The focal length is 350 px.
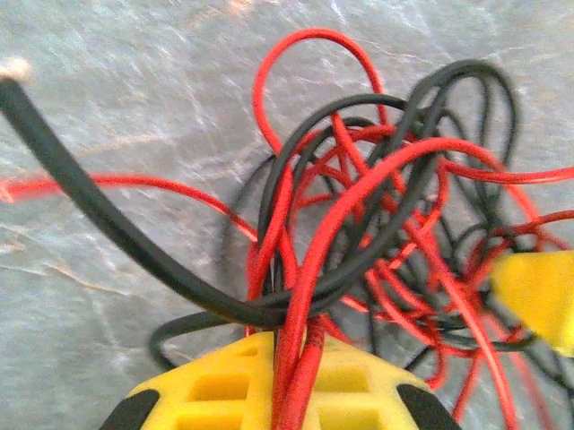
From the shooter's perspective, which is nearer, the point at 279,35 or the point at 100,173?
the point at 100,173

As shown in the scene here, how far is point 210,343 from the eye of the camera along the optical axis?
11.9 centimetres

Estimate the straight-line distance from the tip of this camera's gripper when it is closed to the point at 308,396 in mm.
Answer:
36

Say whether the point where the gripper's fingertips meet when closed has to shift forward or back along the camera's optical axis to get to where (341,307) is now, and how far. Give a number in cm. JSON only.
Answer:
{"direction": "forward", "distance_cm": 4.9}

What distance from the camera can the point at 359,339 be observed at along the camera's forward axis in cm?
14.1

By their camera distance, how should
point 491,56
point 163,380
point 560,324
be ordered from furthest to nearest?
point 491,56 > point 560,324 > point 163,380

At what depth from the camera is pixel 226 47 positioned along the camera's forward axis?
0.162 m

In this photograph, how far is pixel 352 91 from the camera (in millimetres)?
185

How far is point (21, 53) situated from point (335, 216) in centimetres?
13.1

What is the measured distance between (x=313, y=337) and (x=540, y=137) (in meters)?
0.259

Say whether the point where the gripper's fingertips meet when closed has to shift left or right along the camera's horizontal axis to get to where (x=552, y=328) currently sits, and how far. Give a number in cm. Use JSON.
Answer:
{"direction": "right", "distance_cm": 8.4}

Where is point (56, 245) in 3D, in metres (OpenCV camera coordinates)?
(-0.072, 0.009, 0.111)

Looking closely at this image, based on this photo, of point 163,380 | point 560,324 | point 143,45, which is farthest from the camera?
point 143,45

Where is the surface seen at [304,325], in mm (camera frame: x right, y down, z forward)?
(4, 20, 65)

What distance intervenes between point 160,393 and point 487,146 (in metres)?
0.227

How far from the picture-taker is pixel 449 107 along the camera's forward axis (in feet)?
0.703

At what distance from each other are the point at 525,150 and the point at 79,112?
0.258 metres

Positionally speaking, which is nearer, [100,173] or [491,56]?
[100,173]

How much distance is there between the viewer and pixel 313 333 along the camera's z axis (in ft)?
0.238

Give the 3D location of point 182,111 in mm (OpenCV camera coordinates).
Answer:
(-41, -42, 143)

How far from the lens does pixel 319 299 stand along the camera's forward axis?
0.077 metres

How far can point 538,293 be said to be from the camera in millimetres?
118

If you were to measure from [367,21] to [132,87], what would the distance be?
14.6 centimetres

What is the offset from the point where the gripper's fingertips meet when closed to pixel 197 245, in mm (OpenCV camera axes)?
(-32, -24, 35)

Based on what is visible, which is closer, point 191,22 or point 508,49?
point 191,22

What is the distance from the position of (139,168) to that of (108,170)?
0.033 ft

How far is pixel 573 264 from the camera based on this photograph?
108mm
